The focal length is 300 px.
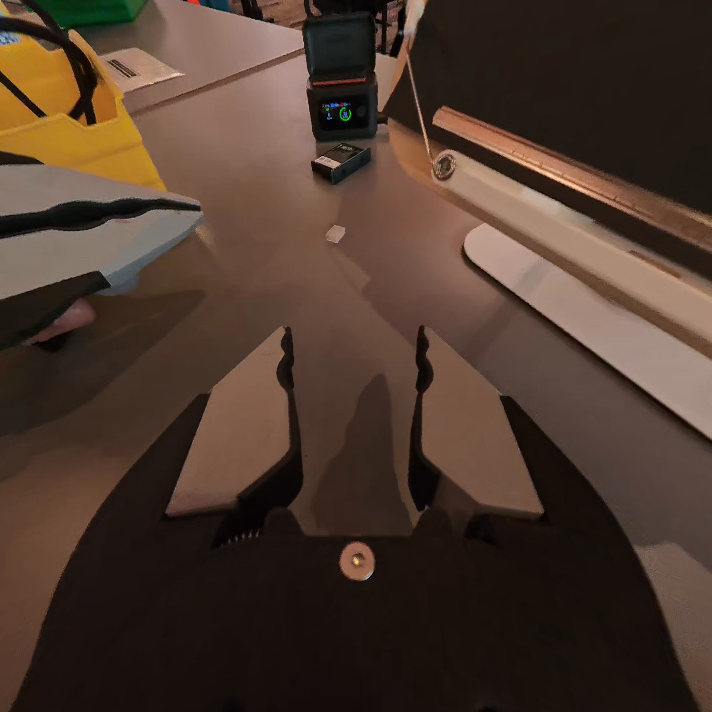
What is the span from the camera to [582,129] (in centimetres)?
12.0

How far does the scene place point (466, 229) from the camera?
0.26 meters

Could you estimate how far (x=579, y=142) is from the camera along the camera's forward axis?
12.1cm

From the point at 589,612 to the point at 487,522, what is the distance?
0.02 metres

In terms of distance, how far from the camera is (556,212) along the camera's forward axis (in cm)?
12.4

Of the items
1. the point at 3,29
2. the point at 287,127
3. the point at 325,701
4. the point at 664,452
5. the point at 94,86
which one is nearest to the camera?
the point at 325,701

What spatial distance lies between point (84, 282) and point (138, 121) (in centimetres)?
43.1

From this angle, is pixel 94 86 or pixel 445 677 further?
pixel 94 86

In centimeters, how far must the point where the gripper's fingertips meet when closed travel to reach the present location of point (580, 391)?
14.4

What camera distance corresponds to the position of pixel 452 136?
155 mm

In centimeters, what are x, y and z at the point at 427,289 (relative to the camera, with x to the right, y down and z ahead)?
(5.5, -5.1, 23.0)

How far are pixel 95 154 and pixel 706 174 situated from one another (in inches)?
12.35

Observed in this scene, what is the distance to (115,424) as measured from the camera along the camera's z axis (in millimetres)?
186

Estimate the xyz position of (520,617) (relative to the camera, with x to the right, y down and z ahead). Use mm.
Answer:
(24, 38, 44)

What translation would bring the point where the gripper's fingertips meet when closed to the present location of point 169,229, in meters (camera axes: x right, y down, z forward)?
(-0.101, -0.055, 0.010)

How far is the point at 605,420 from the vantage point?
0.17 m

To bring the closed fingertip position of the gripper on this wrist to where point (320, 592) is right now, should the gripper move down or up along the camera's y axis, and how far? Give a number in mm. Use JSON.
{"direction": "down", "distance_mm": 51}

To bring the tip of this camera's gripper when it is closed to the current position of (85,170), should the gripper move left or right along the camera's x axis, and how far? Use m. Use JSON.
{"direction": "left", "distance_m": 0.180}

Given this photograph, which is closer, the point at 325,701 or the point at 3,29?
the point at 325,701

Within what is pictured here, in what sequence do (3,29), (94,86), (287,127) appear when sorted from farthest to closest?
(287,127), (94,86), (3,29)

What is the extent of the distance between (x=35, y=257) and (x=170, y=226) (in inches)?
2.27

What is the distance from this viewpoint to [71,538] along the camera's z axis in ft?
0.51

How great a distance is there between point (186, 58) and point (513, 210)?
0.72 m

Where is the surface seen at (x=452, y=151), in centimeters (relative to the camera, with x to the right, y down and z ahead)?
(4.6, -9.9, 14.4)

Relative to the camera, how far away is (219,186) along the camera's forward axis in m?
0.32

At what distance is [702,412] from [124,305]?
0.39 metres

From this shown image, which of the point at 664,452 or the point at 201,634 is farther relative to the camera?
the point at 664,452
